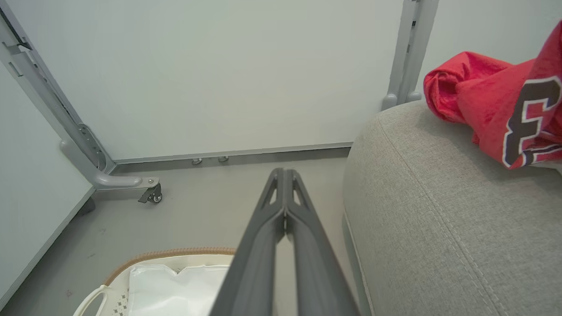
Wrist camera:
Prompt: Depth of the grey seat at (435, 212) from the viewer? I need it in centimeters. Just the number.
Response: 24.0

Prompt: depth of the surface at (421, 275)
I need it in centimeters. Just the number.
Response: 22.9

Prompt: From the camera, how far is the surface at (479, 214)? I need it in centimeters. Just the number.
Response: 21.4

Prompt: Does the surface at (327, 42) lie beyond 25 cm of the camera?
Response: Yes.

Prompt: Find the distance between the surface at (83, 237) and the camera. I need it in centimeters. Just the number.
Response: 66.1

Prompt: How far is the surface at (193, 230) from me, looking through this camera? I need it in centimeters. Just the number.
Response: 64.5

